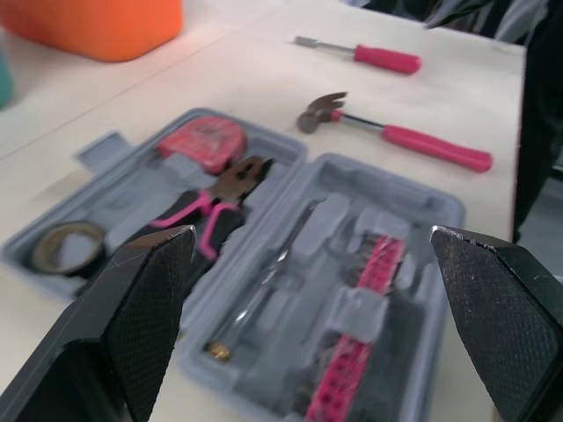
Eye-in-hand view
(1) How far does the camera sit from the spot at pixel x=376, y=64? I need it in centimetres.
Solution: That's 45.9 centimetres.
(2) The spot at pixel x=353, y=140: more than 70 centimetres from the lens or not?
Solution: nope
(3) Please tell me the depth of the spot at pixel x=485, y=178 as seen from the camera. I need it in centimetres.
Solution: Roughly 31.8 centimetres.
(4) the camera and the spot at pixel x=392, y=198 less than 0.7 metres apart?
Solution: yep
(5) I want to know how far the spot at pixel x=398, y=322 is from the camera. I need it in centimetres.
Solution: Its depth is about 20.1 centimetres.
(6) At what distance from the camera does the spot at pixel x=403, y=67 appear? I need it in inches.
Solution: Roughly 17.6 inches.
